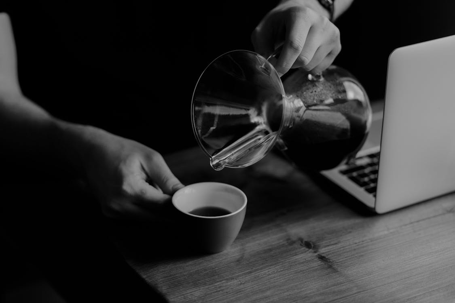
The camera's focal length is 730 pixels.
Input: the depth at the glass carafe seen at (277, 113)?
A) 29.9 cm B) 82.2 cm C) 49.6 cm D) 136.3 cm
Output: B
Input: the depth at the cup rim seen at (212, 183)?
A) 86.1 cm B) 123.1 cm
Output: A
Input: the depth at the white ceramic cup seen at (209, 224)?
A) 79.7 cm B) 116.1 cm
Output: A
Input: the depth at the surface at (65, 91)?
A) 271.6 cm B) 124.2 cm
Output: B
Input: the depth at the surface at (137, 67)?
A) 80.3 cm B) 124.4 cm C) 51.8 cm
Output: B
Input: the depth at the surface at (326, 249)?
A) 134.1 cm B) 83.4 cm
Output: B
